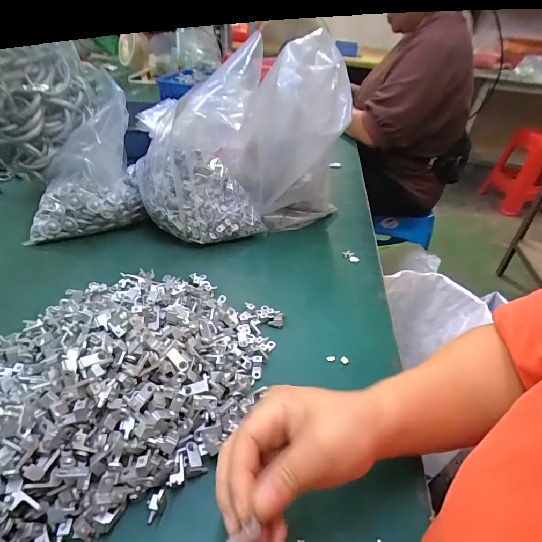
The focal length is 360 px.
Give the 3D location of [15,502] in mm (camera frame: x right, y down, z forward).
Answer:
(-169, 153, 237)

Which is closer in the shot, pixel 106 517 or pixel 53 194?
pixel 106 517

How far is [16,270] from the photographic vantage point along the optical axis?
493mm

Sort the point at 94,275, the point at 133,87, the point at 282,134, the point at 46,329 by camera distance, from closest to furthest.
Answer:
the point at 46,329 → the point at 94,275 → the point at 282,134 → the point at 133,87

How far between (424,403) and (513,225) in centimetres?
205.4

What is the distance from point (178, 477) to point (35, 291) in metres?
0.322

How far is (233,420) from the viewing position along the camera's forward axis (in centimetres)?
31.3

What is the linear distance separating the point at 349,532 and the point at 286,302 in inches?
9.85

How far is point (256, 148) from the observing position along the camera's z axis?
57.8 centimetres

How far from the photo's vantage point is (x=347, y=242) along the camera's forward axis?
1.908 feet

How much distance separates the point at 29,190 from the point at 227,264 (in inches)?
17.28

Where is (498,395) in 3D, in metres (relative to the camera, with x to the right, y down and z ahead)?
(0.171, 0.093, 0.270)

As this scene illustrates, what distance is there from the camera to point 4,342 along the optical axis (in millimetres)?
361

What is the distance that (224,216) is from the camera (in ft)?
1.746

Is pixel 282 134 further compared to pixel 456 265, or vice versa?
pixel 456 265

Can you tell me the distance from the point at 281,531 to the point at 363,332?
0.248 metres

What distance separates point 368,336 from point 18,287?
447 millimetres

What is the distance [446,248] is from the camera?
1742 millimetres

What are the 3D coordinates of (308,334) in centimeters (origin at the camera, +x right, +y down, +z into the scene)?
(4.4, 7.4, 42.0)

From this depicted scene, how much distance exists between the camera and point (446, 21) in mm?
748

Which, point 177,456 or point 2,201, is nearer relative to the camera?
point 177,456

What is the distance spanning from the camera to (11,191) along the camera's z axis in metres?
0.665

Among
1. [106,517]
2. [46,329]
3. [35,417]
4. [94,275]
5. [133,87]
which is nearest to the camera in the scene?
[106,517]
